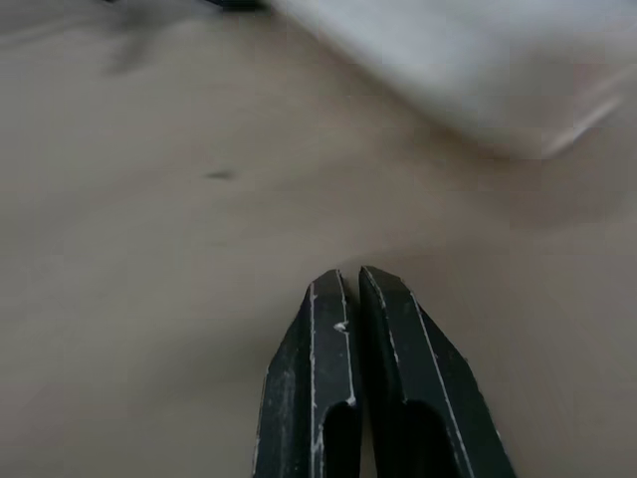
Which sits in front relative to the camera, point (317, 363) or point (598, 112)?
point (317, 363)
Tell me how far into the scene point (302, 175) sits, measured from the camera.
11.9cm
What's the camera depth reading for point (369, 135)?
12.3cm
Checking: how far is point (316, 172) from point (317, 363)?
6.8cm
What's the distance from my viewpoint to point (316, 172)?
11.9cm
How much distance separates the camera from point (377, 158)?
11.8cm
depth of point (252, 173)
12.1cm
